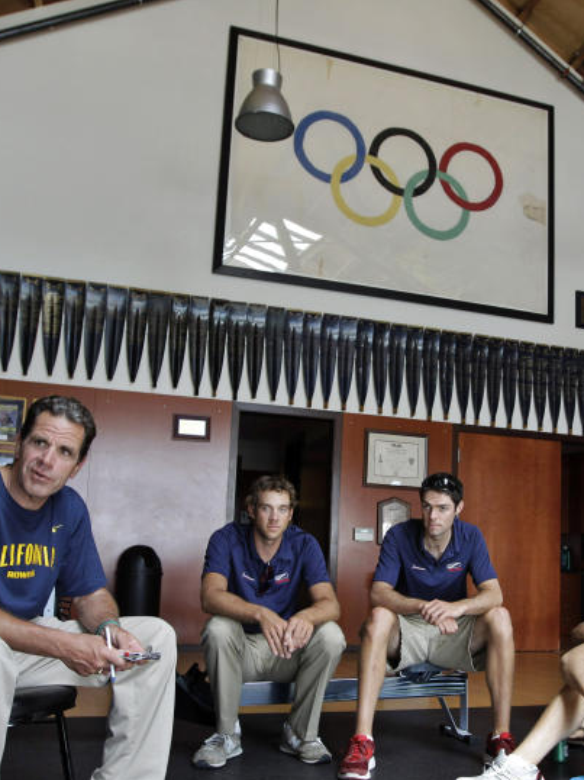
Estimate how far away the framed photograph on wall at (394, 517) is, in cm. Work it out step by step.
Endpoints: (382, 501), (382, 543)
True size ~ 35.0 cm
Apparent size = 543 - 501 = 42 px
Focal length ~ 790 px
Distance from the camera = focal length * true size / apparent size = 790 * 35.0 / 42 = 658.3 cm
